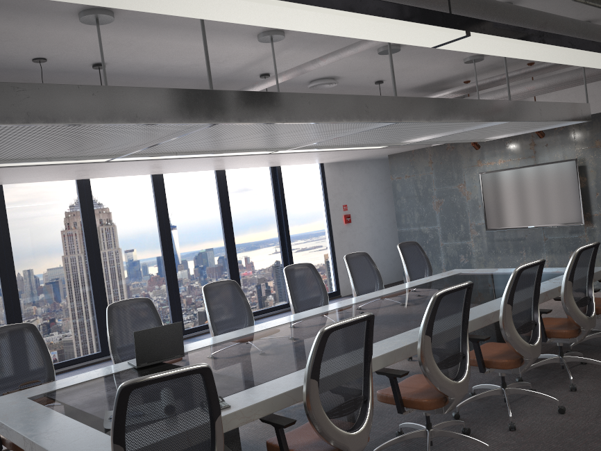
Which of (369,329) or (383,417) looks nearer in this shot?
(369,329)

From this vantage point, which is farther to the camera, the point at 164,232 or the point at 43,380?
the point at 164,232

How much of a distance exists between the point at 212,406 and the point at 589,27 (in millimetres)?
4101

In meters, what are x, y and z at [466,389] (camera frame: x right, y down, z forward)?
(1.05, 1.04, 3.89)

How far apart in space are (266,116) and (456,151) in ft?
23.6

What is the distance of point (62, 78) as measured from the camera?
20.4 feet

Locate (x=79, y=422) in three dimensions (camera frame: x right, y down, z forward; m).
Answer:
(-1.21, 1.08, 3.39)

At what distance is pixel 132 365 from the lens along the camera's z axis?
15.1 feet

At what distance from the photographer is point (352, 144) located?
604 cm

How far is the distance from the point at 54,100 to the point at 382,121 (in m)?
2.32

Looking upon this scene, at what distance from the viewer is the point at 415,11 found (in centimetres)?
263

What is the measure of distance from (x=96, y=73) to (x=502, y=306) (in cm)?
443

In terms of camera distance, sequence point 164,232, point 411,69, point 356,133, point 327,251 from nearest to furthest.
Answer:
point 356,133
point 411,69
point 164,232
point 327,251

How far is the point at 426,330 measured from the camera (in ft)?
12.2

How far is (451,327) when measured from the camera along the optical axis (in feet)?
13.1

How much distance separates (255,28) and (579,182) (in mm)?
5622

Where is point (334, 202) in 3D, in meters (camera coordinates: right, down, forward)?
(0.64, -0.44, 11.71)

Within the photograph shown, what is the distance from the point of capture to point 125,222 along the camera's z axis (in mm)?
9058

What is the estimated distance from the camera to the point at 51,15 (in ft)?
14.6

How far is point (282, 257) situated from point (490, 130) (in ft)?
17.2

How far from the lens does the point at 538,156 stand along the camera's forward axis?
928cm

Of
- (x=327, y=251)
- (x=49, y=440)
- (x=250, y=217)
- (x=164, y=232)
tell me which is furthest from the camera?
(x=327, y=251)

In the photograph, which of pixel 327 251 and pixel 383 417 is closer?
pixel 383 417
